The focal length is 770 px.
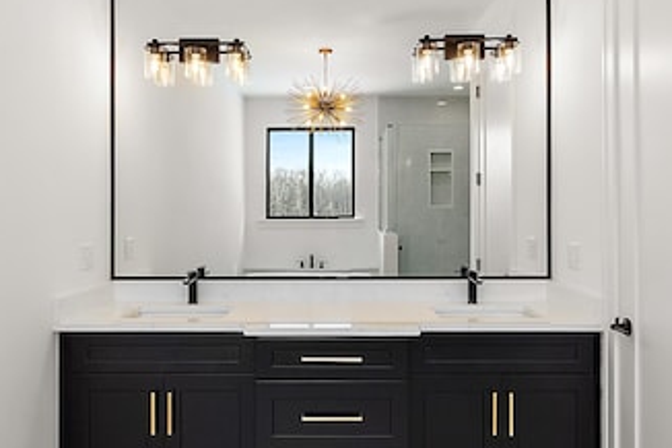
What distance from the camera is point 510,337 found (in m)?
3.06

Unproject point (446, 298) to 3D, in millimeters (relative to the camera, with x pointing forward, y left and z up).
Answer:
(3617, -518, -347)

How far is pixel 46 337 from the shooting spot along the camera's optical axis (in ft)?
9.61

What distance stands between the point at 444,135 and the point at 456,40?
45cm

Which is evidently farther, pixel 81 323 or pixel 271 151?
pixel 271 151

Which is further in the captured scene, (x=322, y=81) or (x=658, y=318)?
(x=322, y=81)

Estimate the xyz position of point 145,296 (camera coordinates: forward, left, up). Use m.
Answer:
(3.63, 0.90, -0.34)

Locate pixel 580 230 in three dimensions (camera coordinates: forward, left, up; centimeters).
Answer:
(320, -102, -2)

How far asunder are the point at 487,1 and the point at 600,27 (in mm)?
781

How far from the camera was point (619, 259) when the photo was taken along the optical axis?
2789 mm

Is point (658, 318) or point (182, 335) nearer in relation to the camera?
point (658, 318)

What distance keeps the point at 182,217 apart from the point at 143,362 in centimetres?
81

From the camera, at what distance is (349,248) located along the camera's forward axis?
3.63 m

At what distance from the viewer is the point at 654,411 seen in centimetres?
253

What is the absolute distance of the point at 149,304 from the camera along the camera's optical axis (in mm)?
3605

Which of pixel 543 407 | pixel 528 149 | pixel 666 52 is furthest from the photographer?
pixel 528 149

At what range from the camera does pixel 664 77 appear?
95.3 inches

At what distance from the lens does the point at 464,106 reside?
143 inches

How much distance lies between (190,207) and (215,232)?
17cm

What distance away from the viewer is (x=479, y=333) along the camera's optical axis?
10.0ft

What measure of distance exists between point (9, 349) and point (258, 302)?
1300mm

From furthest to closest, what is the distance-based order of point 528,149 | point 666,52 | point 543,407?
1. point 528,149
2. point 543,407
3. point 666,52

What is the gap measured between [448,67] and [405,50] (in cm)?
22
